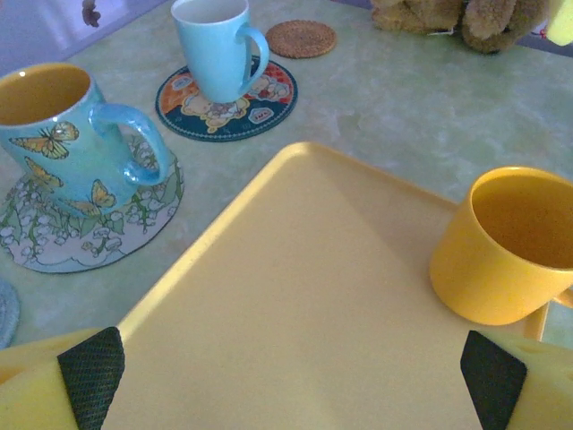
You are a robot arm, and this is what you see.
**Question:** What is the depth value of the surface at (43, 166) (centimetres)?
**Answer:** 27.4 cm

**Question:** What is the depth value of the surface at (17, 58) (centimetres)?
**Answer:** 49.1 cm

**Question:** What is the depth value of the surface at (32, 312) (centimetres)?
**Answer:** 28.6 cm

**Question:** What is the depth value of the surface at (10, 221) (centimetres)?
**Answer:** 33.9 cm

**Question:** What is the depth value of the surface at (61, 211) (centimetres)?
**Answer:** 34.5 cm

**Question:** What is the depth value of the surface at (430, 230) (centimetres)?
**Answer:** 32.1 cm

